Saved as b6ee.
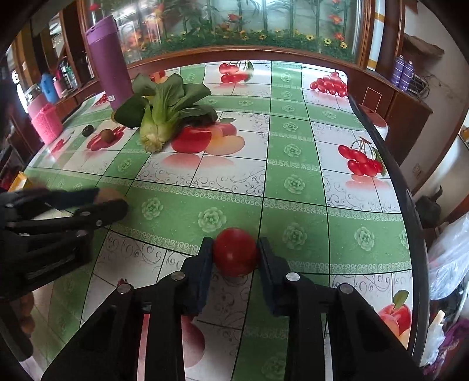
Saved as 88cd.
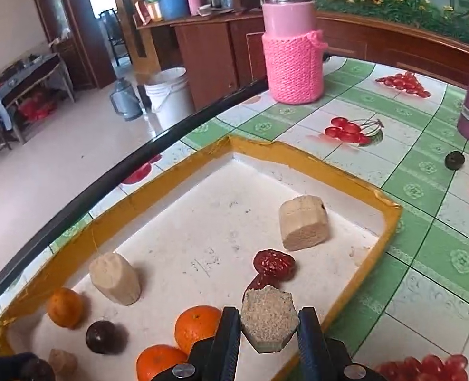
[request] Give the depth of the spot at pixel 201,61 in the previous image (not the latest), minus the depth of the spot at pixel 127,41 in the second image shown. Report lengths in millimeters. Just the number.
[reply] -1201
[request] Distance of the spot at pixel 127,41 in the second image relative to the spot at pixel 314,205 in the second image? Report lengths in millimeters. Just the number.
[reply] 2373
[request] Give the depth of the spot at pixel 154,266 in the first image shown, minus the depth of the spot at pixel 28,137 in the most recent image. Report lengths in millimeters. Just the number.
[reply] -2797
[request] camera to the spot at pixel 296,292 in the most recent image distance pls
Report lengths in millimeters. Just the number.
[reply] 189
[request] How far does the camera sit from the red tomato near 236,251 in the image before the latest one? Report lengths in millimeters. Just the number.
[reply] 101
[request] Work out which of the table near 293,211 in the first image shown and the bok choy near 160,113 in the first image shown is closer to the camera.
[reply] table
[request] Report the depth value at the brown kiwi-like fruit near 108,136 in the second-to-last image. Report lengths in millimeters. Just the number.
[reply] 214
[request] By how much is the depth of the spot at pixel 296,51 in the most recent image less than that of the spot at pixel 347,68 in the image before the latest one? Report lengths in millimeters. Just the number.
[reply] 331
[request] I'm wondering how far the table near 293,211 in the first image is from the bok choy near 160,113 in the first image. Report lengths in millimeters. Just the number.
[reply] 179
